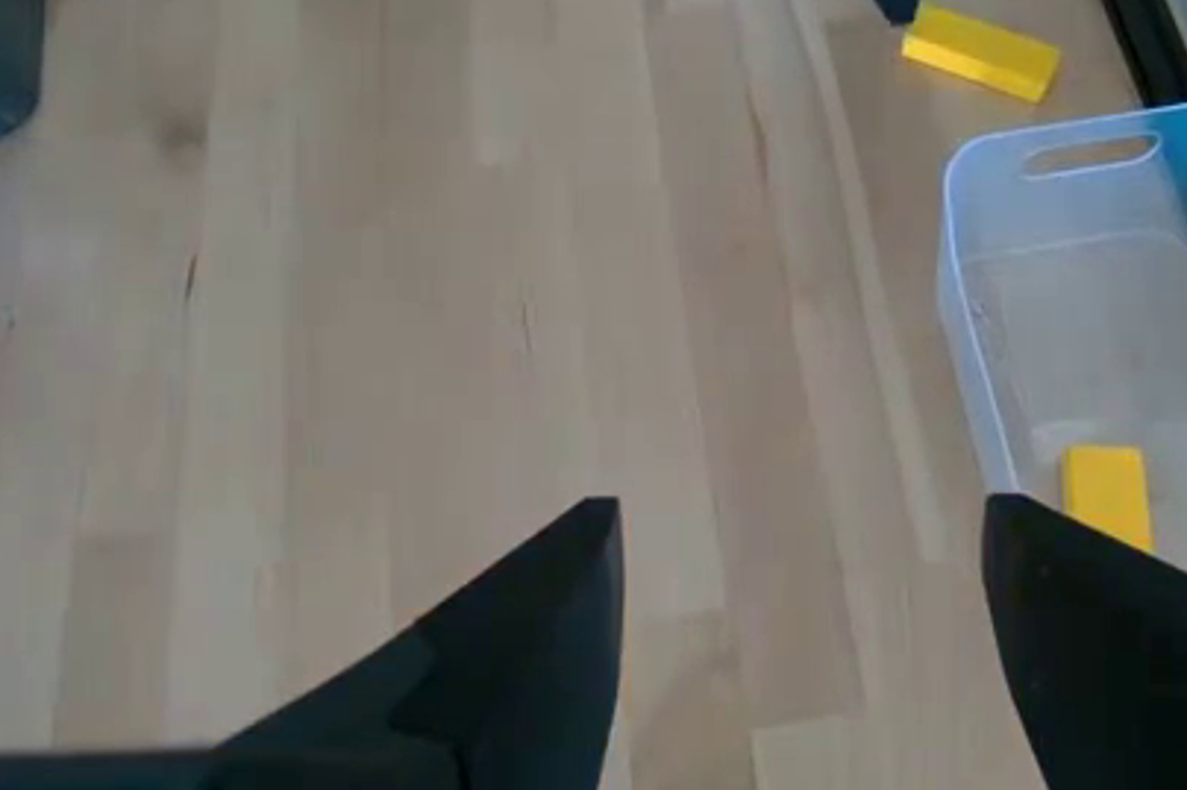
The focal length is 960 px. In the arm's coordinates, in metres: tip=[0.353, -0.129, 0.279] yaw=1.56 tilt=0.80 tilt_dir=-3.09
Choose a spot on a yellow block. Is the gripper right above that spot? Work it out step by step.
Yellow block: at (1109, 488)
Where the gripper would land: (794, 751)
Error right in the image: about 0.128 m
Error up in the image: about 0.096 m
Image right, in the arm's axes = (cos(yaw), sin(yaw)) = (cos(1.56), sin(1.56)) = (0.011, 1.000)
Image up, in the arm's axes = (-sin(yaw), cos(yaw)) = (-1.000, 0.011)
Move = error right * image right + error up * image up = 0.128 * (0.011, 1.000) + 0.096 * (-1.000, 0.011) = (-0.095, 0.129) m
New position = tip + move = (0.353, -0.129) + (-0.095, 0.129) = (0.258, 0.000) m
Length of the move = sqrt((-0.095)^2 + 0.129^2) = 0.160 m
Lined up (within 0.02 m)? 0.160 >= 0.02, so no
